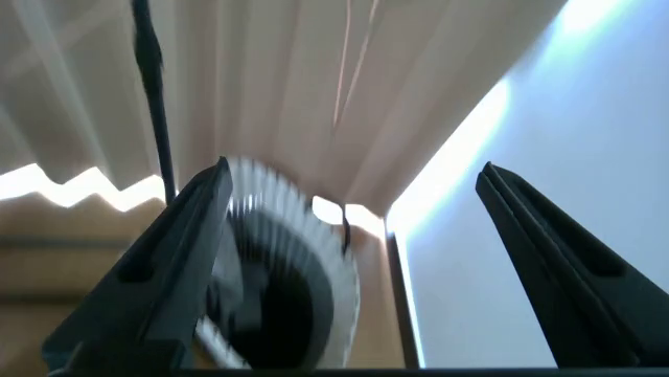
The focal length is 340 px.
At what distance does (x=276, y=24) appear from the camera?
28.36 inches

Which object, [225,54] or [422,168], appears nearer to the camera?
[225,54]

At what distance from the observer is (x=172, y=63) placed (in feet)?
2.51

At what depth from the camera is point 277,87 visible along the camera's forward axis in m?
0.87

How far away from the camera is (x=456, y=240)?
0.93 m

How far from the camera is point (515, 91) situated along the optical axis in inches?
32.22

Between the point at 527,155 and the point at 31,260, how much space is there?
4.153 feet

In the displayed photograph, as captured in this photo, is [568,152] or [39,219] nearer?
[568,152]

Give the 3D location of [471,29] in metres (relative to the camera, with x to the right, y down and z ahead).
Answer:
(0.303, -0.353, 0.743)

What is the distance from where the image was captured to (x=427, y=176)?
3.485 ft

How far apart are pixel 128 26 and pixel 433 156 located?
2.728 ft

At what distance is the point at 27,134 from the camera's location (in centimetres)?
87.3

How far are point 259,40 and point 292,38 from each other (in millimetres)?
72

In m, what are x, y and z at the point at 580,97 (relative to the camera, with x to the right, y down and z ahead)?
(0.507, -0.191, 0.694)

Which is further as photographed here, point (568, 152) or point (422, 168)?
point (422, 168)

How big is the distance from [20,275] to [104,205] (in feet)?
0.83

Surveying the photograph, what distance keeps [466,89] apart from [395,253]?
0.59m

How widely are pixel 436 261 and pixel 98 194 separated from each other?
1025mm

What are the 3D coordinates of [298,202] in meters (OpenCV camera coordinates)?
(-0.080, 0.027, 0.759)

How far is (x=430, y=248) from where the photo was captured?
1025 mm

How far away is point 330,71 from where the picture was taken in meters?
0.84
